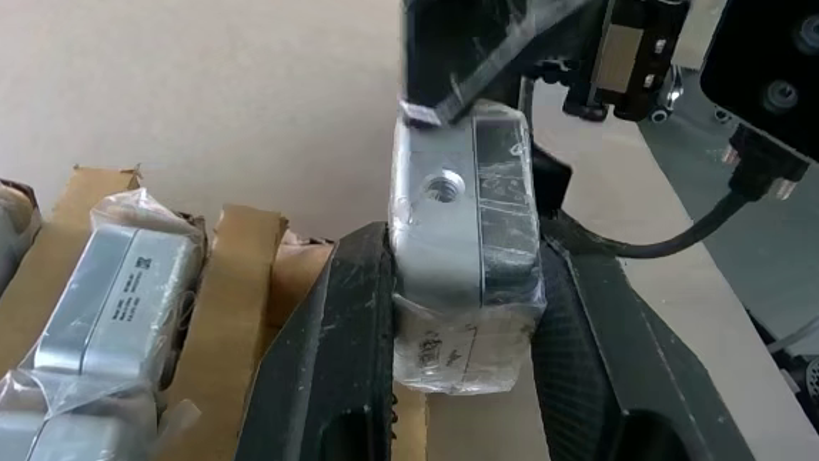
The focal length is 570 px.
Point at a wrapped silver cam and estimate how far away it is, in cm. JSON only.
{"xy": [461, 240], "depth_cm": 8.1}
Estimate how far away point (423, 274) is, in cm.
7.9
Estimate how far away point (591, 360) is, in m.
0.06
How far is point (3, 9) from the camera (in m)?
0.25
